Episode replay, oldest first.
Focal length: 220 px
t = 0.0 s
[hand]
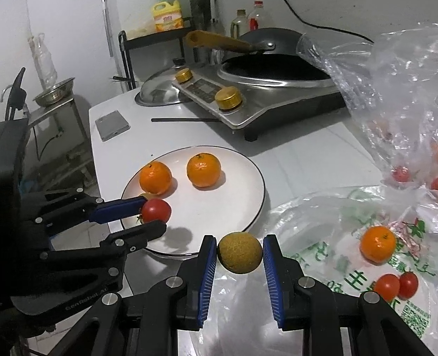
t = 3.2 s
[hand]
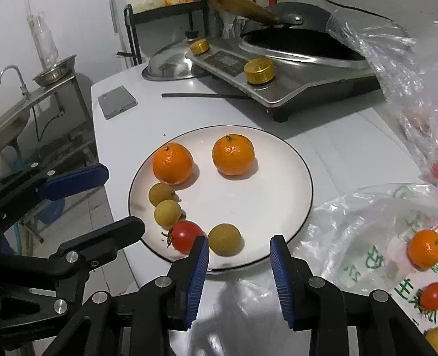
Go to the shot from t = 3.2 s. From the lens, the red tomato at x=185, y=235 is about 6.6 in away.
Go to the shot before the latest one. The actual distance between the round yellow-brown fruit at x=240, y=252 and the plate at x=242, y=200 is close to 5.8 in.
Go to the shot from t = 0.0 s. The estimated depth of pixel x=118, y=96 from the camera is 28.7 in.
